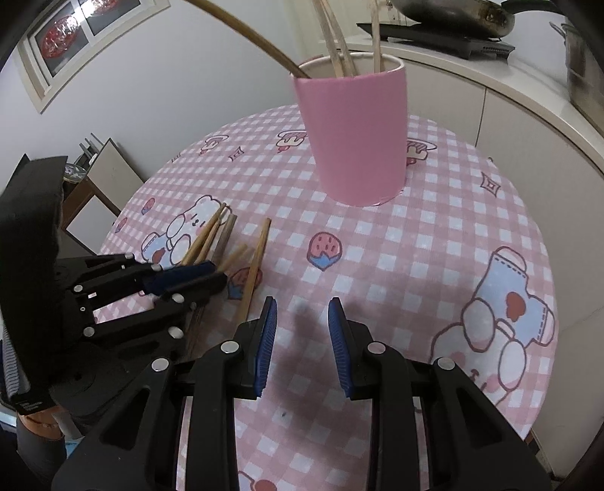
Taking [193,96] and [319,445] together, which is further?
[193,96]

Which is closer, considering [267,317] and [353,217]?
[267,317]

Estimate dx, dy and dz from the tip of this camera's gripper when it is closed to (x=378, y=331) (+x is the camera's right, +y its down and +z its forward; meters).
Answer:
(0.046, 0.015, 0.001)

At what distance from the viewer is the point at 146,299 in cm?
19.1

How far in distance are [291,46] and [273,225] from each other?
5.308ft

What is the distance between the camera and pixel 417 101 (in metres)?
0.326

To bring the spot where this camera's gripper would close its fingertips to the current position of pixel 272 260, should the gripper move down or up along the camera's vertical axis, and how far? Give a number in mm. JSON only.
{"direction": "up", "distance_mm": 25}

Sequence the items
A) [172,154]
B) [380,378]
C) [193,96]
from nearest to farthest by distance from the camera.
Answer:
[380,378] → [193,96] → [172,154]

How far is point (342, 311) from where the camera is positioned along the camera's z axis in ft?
0.354

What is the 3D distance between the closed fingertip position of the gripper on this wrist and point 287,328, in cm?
2.6

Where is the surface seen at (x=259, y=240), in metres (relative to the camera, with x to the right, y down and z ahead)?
(-0.034, -0.005, 0.189)

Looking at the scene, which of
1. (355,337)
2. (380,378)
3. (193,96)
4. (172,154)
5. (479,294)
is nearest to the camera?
(380,378)

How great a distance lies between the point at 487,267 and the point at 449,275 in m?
0.033

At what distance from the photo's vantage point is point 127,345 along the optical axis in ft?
0.265

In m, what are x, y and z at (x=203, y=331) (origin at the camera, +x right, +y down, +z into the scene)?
(-0.074, 0.065, 0.159)

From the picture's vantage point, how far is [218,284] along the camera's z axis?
0.163 m

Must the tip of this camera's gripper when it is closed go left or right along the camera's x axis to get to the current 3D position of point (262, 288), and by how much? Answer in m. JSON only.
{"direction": "left", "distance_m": 0.029}

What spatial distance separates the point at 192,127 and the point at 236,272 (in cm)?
150.3

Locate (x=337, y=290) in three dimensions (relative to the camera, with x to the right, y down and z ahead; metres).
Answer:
(0.024, 0.029, 0.152)

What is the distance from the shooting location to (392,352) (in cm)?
7.7

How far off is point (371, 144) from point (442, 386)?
0.137 meters

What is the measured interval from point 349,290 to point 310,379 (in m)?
0.063

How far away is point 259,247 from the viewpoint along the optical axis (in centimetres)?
18.5

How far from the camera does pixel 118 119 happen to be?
3.088 ft

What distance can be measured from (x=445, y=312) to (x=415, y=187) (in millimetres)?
110

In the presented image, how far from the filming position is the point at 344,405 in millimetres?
110

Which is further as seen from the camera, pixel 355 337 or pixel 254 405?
pixel 254 405
